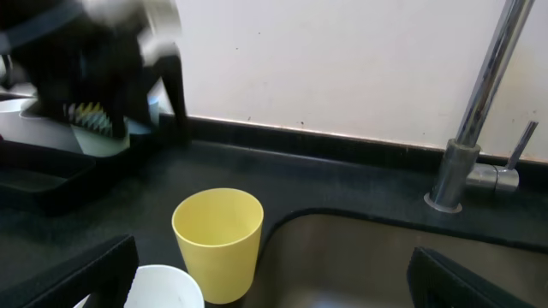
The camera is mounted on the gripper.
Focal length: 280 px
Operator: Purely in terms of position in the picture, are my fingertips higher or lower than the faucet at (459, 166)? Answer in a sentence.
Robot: In the picture, the fingertips appear lower than the faucet at (459, 166).
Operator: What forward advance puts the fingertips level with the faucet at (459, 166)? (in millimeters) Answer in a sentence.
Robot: Looking down the gripper's axis, the fingertips are behind the faucet at (459, 166) by 235 millimeters.
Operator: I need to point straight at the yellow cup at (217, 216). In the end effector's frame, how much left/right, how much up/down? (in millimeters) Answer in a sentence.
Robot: The alignment correction needed for the yellow cup at (217, 216) in gripper coordinates is 56 millimeters to the left and 103 millimeters down.
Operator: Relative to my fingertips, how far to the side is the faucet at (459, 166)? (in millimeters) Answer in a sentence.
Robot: To be in line with the faucet at (459, 166), the fingertips should slide 228 millimeters to the right.
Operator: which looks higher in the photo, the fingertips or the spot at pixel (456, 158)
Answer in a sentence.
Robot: In the photo, the spot at pixel (456, 158) appears higher than the fingertips.
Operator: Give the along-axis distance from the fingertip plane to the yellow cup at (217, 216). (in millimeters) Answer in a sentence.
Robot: Along the gripper's pointing direction, the yellow cup at (217, 216) lies ahead of the fingertips by 141 millimeters.
